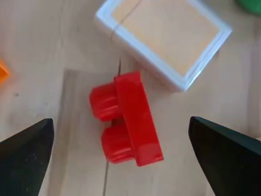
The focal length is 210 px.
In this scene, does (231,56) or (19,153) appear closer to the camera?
(19,153)

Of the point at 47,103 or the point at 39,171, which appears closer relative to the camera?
the point at 39,171

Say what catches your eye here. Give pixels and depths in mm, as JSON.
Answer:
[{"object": "white-edged card pack", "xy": [165, 32], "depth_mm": 162}, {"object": "small red block", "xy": [125, 127], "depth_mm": 146}]

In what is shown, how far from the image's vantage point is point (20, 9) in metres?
0.157

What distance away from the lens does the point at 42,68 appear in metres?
0.159

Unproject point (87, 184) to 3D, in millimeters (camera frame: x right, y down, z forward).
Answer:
(-34, 69, 163)

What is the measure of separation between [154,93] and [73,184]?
0.322 feet

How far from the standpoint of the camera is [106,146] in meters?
0.146

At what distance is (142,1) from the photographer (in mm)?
159

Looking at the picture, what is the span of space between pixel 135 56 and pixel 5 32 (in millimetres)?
106

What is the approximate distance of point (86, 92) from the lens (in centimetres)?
16.6

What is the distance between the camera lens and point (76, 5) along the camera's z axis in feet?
0.549

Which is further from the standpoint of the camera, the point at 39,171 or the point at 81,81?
the point at 81,81

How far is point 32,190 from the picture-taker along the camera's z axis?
7.8 centimetres

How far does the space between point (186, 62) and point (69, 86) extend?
0.305 ft

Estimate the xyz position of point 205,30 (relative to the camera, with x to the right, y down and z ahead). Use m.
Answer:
(0.059, -0.053, 0.170)

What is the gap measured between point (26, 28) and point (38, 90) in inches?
2.01

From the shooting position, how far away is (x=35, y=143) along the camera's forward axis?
0.259ft
